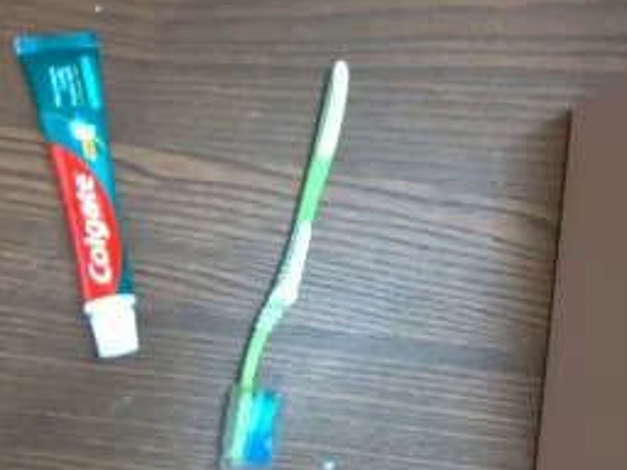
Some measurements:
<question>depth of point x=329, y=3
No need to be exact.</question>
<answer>39 cm</answer>
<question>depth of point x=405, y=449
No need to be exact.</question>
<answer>35 cm</answer>
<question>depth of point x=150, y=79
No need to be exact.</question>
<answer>37 cm</answer>
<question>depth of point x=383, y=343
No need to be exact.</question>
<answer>36 cm</answer>
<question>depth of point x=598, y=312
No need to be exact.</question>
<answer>32 cm</answer>
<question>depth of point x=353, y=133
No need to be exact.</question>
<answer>38 cm</answer>
